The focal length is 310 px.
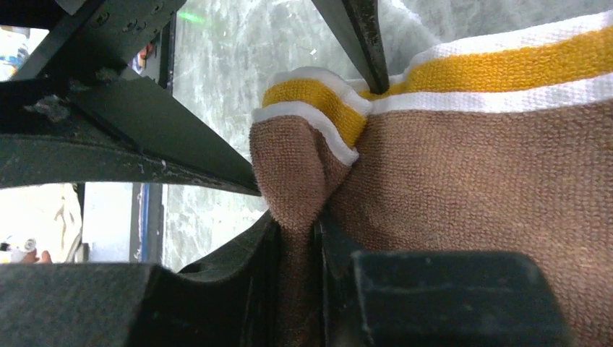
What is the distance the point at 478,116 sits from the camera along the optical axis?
0.327 ft

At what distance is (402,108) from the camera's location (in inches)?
4.62

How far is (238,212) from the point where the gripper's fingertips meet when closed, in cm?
9.0

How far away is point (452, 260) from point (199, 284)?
0.04 metres

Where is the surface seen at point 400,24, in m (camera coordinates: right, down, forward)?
(0.039, -0.065, 0.137)

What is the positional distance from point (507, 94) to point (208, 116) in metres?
0.23

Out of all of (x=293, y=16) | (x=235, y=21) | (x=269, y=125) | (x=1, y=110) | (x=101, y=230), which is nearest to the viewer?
(x=1, y=110)

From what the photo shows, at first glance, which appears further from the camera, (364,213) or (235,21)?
(235,21)

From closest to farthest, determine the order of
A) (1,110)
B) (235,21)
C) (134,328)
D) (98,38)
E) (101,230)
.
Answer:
1. (134,328)
2. (1,110)
3. (98,38)
4. (235,21)
5. (101,230)

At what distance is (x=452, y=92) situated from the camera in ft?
0.34

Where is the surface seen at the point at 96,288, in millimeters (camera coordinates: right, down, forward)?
(-23, 12, 33)

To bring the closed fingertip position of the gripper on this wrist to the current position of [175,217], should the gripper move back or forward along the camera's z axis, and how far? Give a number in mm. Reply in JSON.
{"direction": "forward", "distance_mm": 164}

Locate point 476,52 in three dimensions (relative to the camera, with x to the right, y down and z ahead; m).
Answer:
(0.054, -0.039, 0.101)

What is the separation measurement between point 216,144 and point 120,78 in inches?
1.68

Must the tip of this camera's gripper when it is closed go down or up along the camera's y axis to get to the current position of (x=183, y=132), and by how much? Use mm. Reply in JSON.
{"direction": "up", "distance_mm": 34}

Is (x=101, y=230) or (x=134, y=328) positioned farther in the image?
(x=101, y=230)

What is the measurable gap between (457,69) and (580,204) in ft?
0.17

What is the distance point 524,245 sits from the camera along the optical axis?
87 mm

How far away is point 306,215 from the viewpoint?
11.4cm

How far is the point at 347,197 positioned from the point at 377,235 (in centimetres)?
2.1

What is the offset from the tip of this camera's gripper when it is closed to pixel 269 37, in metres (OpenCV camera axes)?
(-0.023, -0.110, 0.063)

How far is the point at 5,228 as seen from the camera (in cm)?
100.4

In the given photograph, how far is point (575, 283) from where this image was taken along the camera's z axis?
7.8 centimetres

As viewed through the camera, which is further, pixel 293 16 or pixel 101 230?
pixel 101 230

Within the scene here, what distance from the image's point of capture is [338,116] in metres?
0.12

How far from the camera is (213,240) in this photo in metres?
0.25
